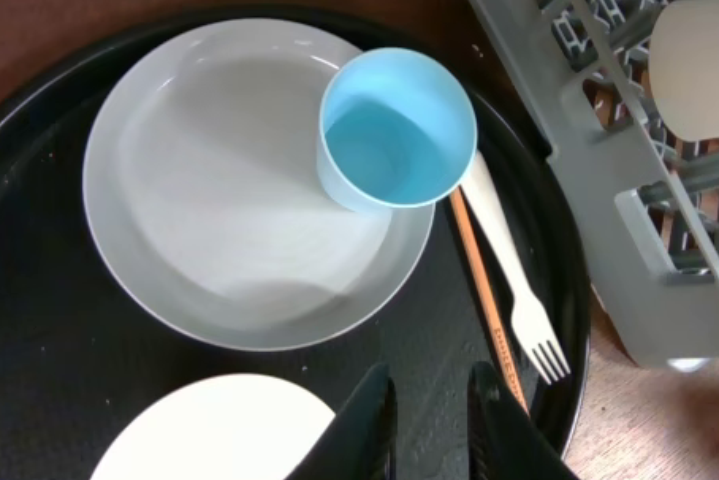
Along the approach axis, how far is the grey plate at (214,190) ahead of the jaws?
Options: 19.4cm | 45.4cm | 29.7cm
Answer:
19.4cm
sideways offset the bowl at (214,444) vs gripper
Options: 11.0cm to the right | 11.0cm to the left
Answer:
11.0cm to the left
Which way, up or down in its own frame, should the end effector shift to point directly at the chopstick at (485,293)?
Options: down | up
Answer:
down
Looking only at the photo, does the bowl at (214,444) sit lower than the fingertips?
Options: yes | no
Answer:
yes
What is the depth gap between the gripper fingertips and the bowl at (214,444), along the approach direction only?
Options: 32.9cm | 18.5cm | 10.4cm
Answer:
10.4cm
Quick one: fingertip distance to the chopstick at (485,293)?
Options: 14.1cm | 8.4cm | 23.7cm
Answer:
23.7cm
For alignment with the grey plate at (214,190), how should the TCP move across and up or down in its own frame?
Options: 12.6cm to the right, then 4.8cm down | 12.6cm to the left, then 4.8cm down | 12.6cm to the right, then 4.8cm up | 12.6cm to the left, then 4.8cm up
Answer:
12.6cm to the left, then 4.8cm down
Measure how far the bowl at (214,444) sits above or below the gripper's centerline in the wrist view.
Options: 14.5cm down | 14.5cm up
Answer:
14.5cm down
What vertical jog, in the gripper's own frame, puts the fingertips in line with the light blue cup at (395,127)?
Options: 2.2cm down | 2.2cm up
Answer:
2.2cm down
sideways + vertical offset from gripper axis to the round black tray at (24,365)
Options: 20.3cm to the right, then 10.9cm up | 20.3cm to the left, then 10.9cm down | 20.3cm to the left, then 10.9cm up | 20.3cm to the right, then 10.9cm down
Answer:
20.3cm to the left, then 10.9cm down
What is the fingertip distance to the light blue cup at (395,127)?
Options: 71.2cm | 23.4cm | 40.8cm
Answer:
23.4cm
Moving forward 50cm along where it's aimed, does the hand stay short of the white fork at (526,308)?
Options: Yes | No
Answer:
No
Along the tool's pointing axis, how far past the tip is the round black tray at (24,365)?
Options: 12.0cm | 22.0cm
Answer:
12.0cm
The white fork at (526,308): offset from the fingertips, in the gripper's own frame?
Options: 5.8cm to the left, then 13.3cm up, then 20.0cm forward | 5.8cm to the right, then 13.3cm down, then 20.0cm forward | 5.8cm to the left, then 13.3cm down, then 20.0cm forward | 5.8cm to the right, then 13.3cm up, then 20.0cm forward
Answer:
5.8cm to the right, then 13.3cm down, then 20.0cm forward
